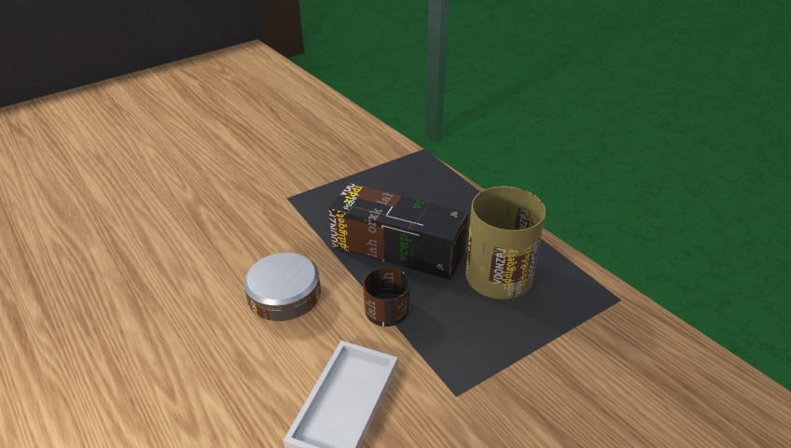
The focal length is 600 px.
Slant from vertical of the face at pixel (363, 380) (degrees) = 90
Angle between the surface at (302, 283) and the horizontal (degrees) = 0
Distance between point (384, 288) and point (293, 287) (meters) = 0.11
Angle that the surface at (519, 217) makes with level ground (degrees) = 90
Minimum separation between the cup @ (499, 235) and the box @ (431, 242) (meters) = 0.01
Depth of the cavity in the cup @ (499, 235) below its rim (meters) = 0.10
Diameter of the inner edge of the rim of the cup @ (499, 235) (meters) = 0.08
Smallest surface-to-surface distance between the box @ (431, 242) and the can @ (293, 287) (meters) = 0.06
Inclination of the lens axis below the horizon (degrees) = 39
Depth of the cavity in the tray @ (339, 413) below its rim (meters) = 0.01
